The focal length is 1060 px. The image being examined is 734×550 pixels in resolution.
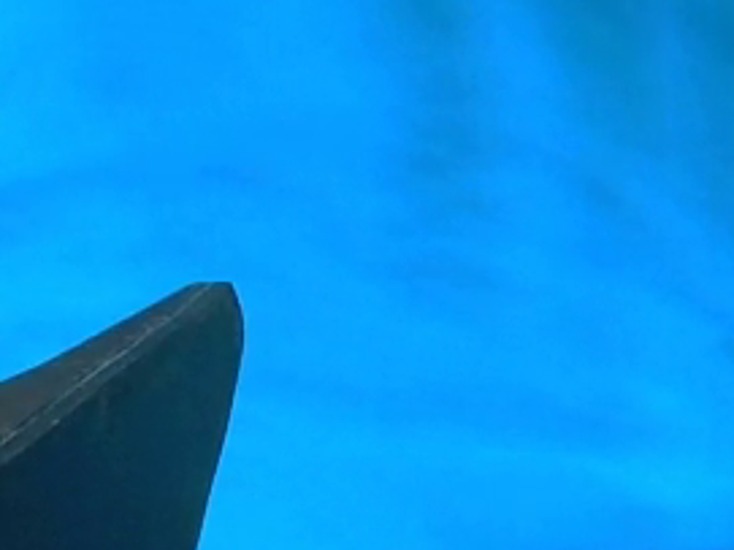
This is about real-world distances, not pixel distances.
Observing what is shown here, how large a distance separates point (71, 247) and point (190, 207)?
0.035 m

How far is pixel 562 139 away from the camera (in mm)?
212

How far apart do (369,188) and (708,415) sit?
8.7cm

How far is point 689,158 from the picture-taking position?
7.97 inches

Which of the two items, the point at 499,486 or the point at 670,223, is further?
the point at 499,486

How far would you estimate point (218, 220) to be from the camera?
0.818 feet

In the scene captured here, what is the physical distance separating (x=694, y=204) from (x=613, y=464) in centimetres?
6.2

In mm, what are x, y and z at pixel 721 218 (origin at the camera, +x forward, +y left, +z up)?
(203, -70, 11)

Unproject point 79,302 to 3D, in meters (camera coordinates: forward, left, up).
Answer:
(0.271, 0.068, -0.006)

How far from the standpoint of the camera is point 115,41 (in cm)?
24.5

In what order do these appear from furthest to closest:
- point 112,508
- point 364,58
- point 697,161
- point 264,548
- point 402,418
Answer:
point 264,548 > point 402,418 > point 364,58 > point 697,161 > point 112,508

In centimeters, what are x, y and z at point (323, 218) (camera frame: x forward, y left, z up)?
(23.9, 0.9, 1.3)

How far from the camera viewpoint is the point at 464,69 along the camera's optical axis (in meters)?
0.215

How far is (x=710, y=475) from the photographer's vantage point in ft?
0.726

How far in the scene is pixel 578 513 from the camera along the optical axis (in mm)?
237

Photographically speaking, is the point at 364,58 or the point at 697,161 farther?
the point at 364,58

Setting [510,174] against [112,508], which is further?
[510,174]

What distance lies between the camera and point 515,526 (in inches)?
9.62

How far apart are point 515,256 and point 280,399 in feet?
0.229

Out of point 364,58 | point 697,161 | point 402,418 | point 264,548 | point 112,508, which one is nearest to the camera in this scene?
point 112,508

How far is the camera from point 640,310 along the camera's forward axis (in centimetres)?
21.6

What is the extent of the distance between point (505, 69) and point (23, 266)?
133mm

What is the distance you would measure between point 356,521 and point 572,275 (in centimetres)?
8.4
